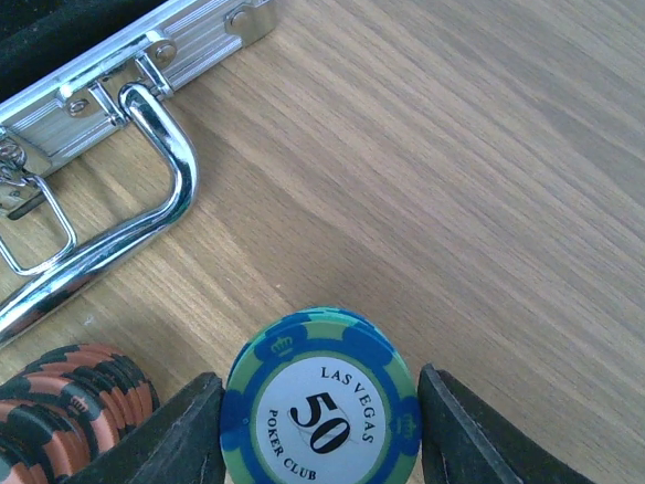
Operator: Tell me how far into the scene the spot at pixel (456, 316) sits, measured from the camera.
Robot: 134 millimeters
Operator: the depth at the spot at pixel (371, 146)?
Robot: 145 millimeters
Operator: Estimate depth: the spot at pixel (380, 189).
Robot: 142 millimeters
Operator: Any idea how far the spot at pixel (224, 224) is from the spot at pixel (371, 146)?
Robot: 55 millimeters
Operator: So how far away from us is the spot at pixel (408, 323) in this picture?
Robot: 133 millimeters
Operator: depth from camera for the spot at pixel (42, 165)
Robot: 127 millimeters
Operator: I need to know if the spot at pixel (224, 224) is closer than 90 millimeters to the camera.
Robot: No
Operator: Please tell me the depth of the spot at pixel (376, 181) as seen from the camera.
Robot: 143 millimeters
